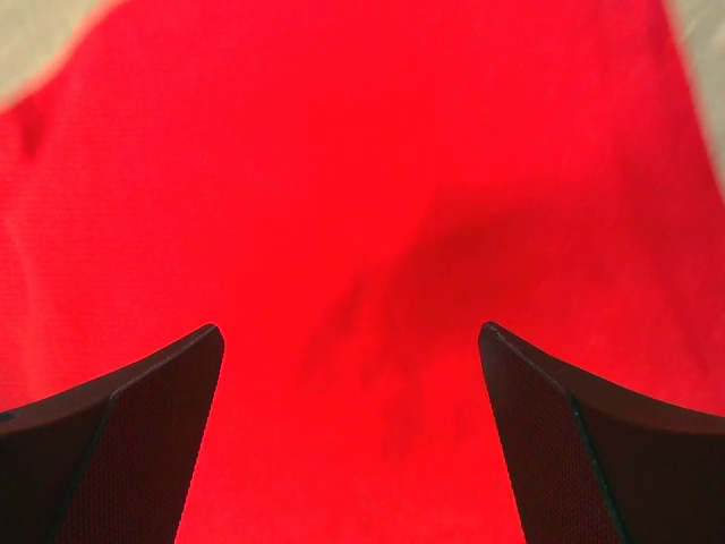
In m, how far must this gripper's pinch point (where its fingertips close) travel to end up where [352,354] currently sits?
0.101

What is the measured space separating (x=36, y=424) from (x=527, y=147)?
203 mm

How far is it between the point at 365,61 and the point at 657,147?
13.9 cm

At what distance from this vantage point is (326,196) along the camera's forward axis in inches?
9.27

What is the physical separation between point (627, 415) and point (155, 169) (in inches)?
10.44

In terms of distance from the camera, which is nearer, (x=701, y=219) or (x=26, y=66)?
(x=701, y=219)

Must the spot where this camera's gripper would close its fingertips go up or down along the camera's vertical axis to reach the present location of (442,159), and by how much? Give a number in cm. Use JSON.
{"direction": "up", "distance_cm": 7.6}

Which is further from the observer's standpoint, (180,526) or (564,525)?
(180,526)

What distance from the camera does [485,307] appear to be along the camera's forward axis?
0.223 metres

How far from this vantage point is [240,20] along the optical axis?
23.1cm

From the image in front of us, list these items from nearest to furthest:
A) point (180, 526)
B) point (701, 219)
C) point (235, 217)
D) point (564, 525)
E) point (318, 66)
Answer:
1. point (564, 525)
2. point (701, 219)
3. point (318, 66)
4. point (235, 217)
5. point (180, 526)

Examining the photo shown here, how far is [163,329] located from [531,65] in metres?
0.253

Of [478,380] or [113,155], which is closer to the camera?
[478,380]

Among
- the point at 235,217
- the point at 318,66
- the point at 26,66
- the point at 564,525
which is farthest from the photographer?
the point at 26,66

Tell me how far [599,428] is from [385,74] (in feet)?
0.629

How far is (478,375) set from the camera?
0.756ft

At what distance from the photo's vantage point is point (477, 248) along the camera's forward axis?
21.9 centimetres

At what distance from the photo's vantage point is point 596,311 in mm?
209

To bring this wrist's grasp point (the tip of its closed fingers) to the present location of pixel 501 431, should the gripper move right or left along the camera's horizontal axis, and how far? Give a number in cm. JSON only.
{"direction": "right", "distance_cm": 4.5}

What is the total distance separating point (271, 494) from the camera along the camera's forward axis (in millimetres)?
280

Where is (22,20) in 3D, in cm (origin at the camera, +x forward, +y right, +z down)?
(27.0, -21.0, -15.5)

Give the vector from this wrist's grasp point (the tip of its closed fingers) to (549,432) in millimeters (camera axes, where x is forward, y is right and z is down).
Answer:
(-56, 45, 14)

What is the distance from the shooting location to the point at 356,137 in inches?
8.89

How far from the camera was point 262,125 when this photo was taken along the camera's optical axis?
0.781ft

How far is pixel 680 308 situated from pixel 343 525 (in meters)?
0.220

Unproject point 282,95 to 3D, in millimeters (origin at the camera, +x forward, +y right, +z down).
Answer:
(232, -44, -94)

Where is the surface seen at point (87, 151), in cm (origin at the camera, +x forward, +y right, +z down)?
(27.1, -17.1, -7.6)
